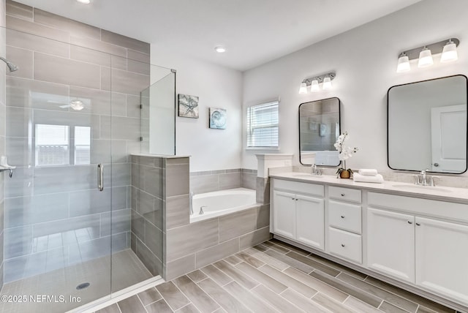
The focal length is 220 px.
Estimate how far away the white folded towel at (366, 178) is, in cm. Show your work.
Opposite edges: (352, 177), (383, 178)
True span: about 30.9 cm
Apparent span = sqrt((383 - 352)^2 + (178 - 177)^2) = 31 px
Distance from the camera = focal length * true span / apparent span = 220 * 30.9 / 31 = 219.3 cm
